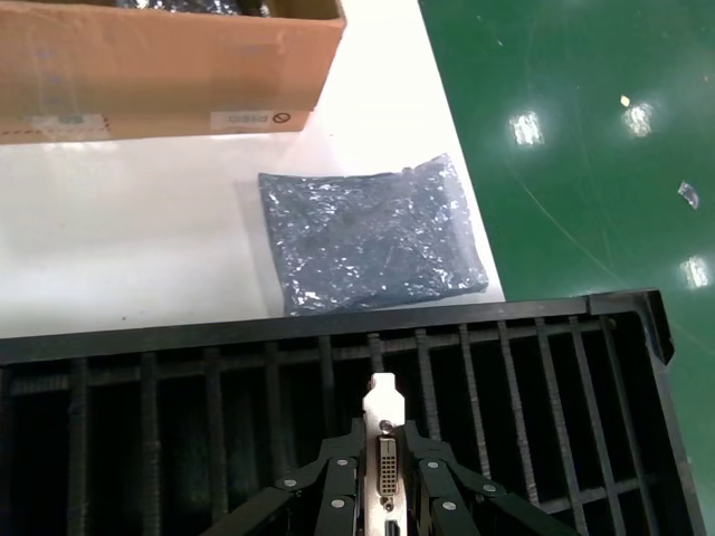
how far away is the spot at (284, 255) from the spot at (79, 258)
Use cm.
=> 18.4
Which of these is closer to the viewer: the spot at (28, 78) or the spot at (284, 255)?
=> spot at (28, 78)
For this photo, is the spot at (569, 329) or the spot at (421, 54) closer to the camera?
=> spot at (569, 329)
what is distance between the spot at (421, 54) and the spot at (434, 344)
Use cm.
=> 42.1
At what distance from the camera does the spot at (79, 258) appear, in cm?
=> 39.3
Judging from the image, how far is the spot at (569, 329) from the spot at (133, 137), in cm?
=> 45.3
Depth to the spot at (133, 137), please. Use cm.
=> 42.9
